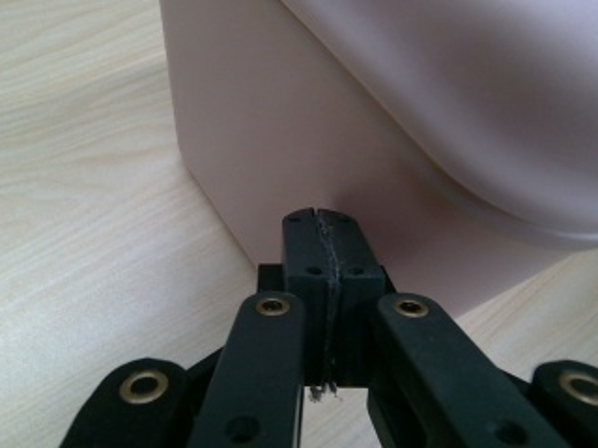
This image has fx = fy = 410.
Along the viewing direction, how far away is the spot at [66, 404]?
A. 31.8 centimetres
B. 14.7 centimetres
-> B. 14.7 centimetres
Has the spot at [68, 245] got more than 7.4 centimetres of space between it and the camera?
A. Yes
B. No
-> A. Yes
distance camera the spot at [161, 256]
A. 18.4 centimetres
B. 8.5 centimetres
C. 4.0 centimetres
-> A. 18.4 centimetres
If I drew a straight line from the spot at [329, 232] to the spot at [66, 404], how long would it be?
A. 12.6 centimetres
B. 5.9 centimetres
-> A. 12.6 centimetres
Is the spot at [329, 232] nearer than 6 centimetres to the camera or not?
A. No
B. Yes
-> A. No
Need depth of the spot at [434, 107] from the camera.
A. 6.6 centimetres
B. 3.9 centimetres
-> A. 6.6 centimetres
